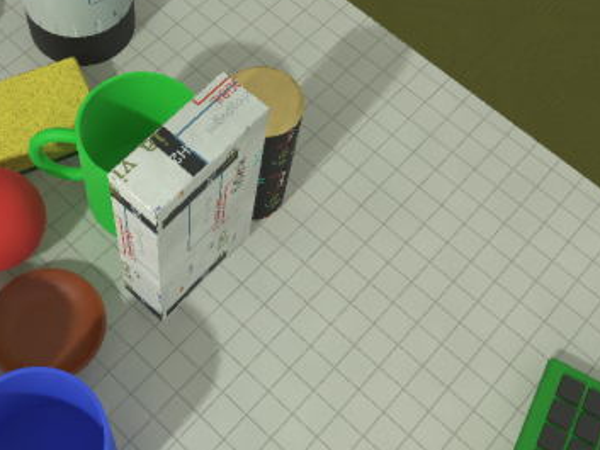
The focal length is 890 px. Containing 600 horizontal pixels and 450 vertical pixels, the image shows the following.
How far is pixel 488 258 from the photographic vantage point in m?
0.681

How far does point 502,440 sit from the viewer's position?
62.6 centimetres

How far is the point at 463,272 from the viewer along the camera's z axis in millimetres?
674

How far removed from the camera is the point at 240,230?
635 mm

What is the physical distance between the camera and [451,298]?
664 mm

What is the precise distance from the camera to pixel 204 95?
50.1 centimetres

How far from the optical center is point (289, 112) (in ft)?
1.826

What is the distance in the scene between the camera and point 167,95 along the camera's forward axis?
24.40 inches
